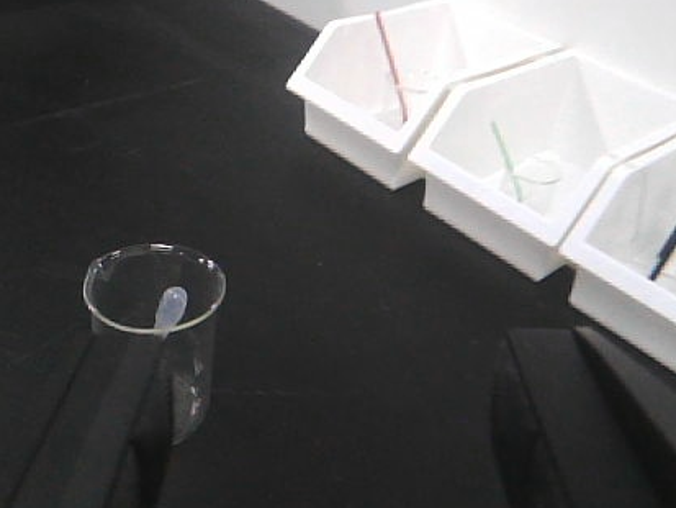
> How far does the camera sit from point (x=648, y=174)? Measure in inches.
25.3 inches
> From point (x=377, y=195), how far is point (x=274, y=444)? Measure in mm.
302 millimeters
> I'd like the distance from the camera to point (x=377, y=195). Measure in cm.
74.8 centimeters
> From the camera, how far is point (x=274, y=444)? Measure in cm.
51.0 centimeters
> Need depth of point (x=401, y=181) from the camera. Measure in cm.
75.6 centimeters
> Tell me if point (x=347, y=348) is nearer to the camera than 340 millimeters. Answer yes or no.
no
